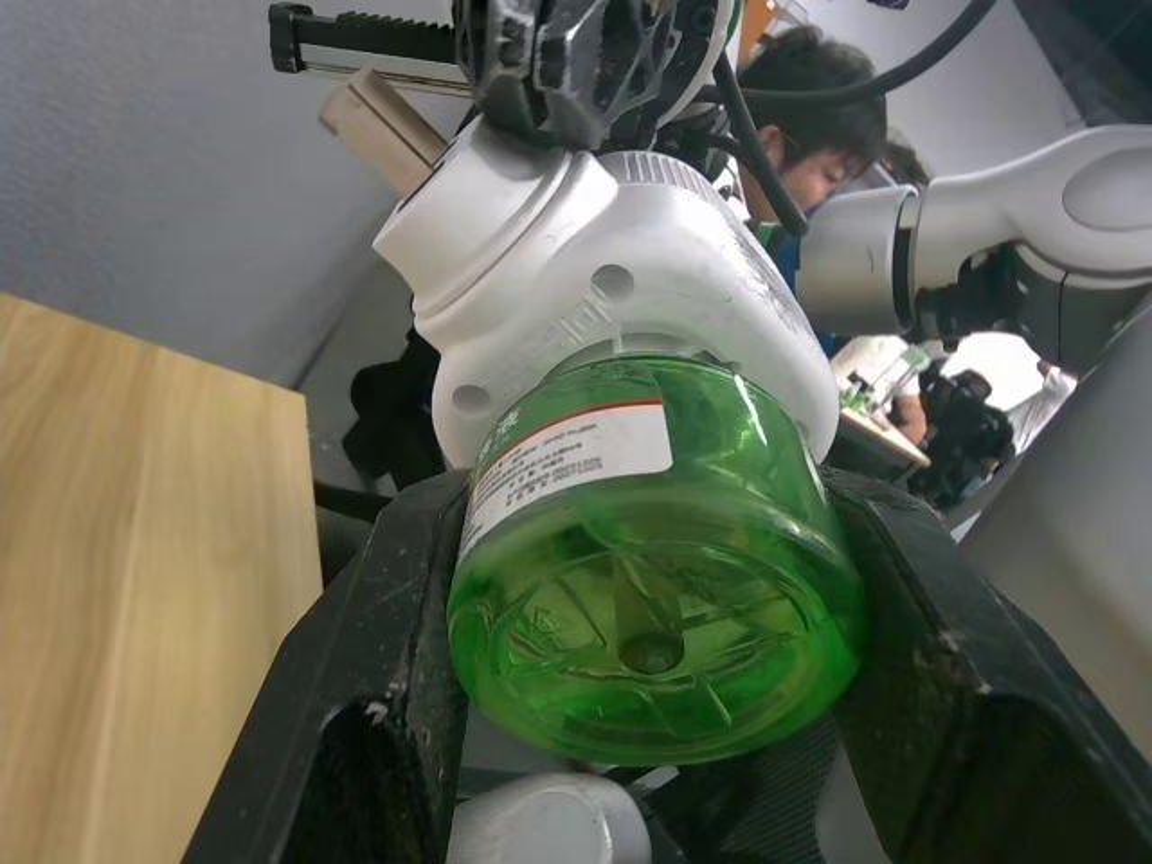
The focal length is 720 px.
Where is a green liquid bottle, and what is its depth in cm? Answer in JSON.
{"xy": [657, 598], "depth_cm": 6.9}
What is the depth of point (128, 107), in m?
0.595
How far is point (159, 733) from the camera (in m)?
0.294
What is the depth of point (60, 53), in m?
0.551
